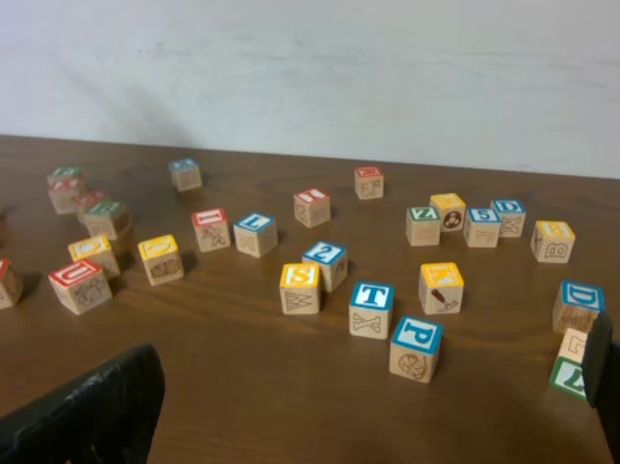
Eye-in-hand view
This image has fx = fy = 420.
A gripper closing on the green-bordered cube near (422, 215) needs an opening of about 3.4 cm.
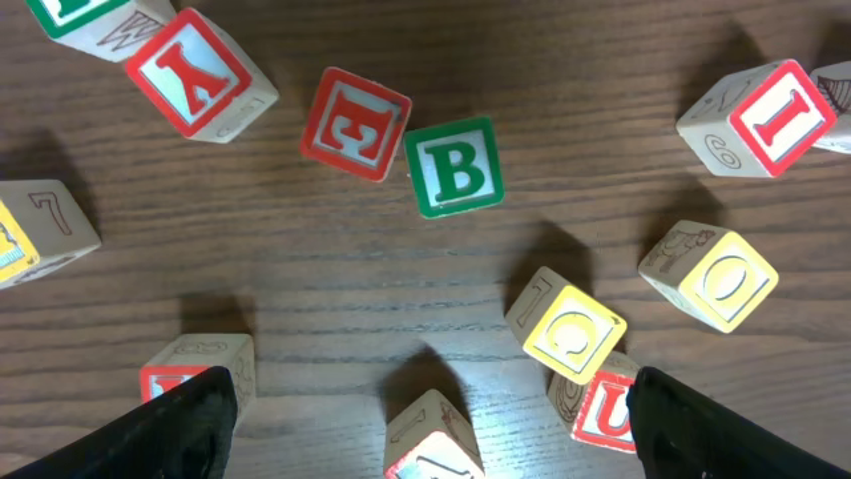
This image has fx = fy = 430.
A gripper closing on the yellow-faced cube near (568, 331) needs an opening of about 3.9 cm.
